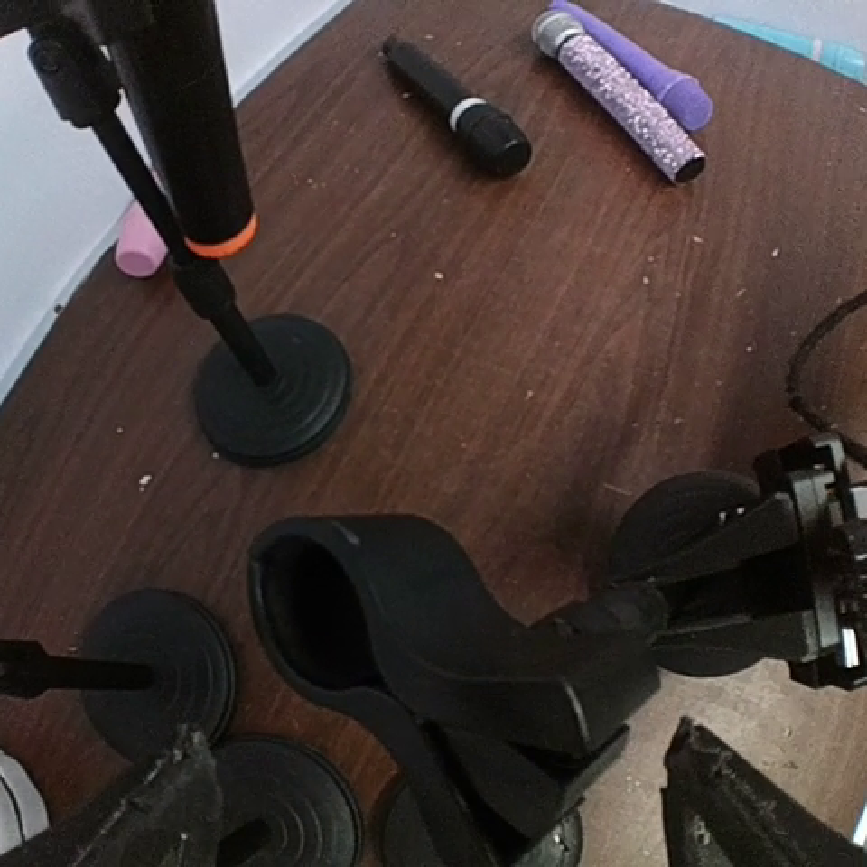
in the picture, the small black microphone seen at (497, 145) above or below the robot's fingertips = above
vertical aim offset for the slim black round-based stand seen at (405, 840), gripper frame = down: 9 inches
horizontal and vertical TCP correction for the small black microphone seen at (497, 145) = right: 2 inches; up: 5 inches
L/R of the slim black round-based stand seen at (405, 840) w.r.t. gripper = left
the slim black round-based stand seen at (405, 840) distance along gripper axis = 4 inches
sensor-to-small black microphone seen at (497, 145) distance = 17 inches
